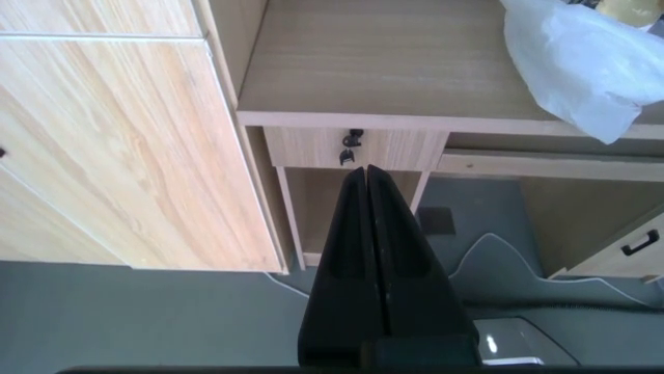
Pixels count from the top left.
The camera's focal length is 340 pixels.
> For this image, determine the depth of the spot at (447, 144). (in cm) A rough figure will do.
Depth: 61 cm.
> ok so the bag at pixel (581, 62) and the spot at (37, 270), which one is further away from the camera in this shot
Probably the spot at (37, 270).
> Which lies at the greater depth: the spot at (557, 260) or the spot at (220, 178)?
It's the spot at (557, 260).
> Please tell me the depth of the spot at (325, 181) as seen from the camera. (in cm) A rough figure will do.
I'd say 119 cm.
